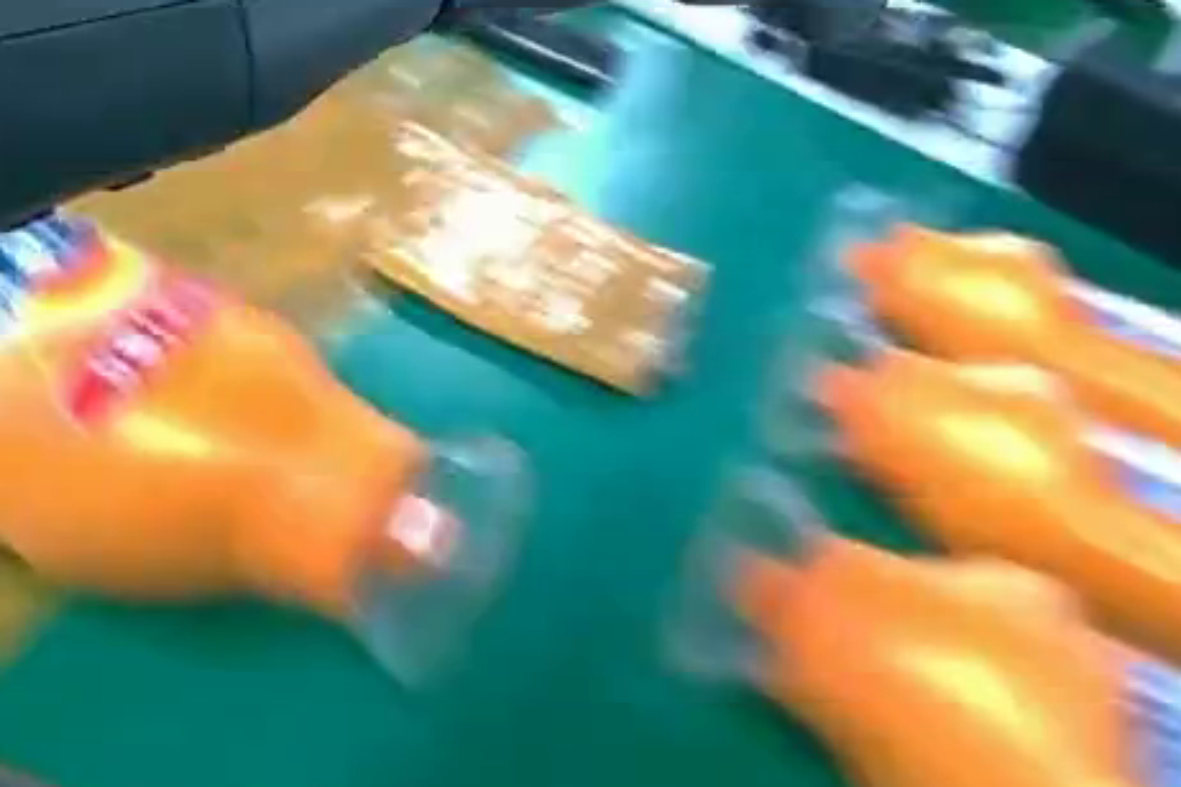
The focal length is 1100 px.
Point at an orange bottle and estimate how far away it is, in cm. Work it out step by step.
Pixel: (88, 404)
Opposite edges: (97, 591), (240, 302)
Span in the image = sqrt((240 - 97)^2 + (591 - 302)^2) = 322 px
True span: about 7.5 cm
Depth = focal length * true span / span in the image = 1100 * 7.5 / 322 = 25.6 cm
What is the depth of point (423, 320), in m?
0.40
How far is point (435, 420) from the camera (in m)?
0.36
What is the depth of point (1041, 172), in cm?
73.2
